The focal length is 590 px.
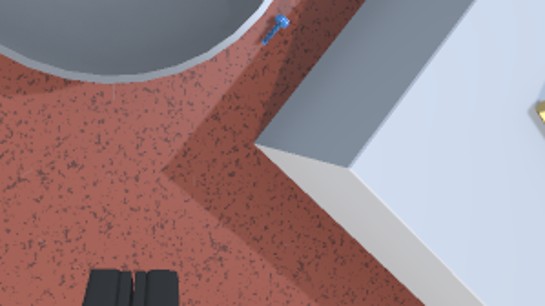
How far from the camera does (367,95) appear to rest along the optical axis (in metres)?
0.26

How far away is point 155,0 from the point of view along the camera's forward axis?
26.0 cm

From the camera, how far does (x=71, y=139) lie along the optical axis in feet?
0.86

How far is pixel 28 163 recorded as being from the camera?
253 millimetres

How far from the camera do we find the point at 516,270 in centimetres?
28.8

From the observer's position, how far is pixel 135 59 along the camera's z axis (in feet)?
0.77

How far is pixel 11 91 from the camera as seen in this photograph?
24.6cm
